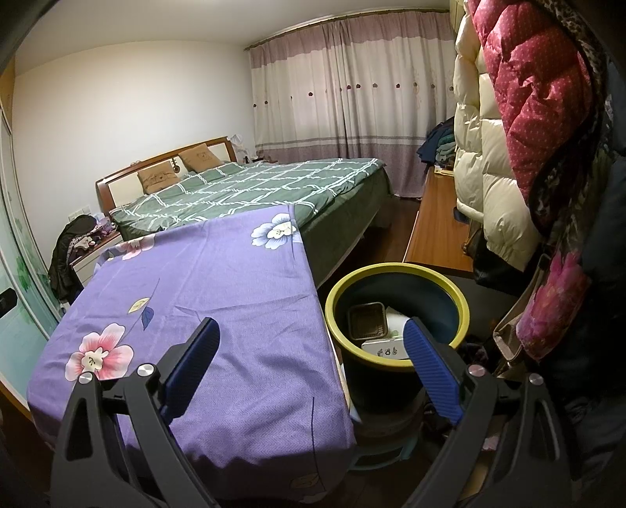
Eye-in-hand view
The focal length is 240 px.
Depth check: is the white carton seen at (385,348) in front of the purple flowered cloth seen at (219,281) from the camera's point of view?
yes
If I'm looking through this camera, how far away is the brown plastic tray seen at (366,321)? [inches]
17 inches
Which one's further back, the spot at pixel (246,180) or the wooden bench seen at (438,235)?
the spot at pixel (246,180)
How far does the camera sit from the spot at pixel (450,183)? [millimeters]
1354 millimeters
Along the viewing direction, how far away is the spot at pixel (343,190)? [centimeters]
144 centimeters
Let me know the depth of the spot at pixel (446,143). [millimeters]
1763 millimeters
